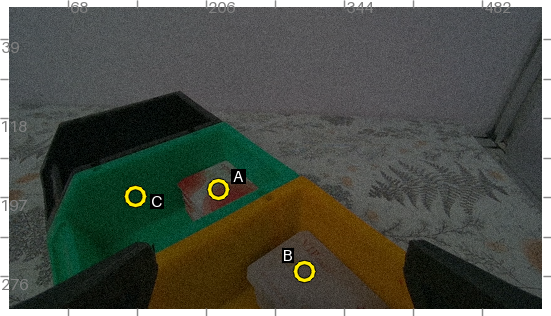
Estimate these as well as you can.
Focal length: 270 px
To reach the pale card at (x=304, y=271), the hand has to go right.
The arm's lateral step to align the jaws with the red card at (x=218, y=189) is six centimetres left.
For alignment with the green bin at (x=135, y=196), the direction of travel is left.
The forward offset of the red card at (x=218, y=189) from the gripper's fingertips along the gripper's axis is fifteen centimetres.
